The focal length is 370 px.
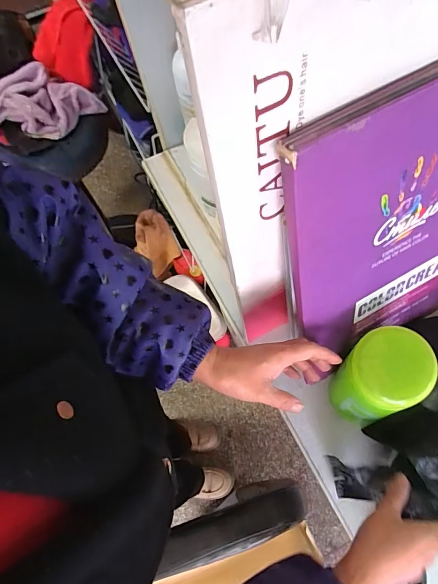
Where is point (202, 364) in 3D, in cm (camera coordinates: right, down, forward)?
(-1.4, 7.3, 35.2)

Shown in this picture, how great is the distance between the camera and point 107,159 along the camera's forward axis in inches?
68.15

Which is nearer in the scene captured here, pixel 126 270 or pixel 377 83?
pixel 377 83

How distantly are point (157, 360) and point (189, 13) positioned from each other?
24.7cm

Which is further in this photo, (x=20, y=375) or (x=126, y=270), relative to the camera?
(x=126, y=270)

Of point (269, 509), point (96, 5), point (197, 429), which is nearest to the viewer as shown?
point (269, 509)

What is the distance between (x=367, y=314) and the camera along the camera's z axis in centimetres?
44.9

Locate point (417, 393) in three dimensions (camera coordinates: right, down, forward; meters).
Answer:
(0.206, 0.105, 0.345)

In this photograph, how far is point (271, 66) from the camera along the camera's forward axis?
0.733 ft

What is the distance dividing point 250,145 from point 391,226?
0.565 ft

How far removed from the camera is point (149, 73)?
0.649m

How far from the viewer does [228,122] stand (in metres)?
0.241

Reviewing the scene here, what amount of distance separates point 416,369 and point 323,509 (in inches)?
36.75

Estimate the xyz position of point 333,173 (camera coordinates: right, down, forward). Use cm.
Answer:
(8.5, -8.3, 27.7)

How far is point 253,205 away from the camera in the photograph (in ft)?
1.029

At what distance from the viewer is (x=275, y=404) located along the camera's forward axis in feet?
1.178

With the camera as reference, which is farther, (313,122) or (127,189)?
(127,189)

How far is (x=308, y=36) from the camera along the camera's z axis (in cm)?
21.9

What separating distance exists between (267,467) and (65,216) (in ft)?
3.483

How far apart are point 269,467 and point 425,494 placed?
0.850m

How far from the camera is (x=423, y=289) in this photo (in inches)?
18.67

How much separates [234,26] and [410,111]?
146mm

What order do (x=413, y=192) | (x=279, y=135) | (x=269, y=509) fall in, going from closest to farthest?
(x=279, y=135)
(x=413, y=192)
(x=269, y=509)
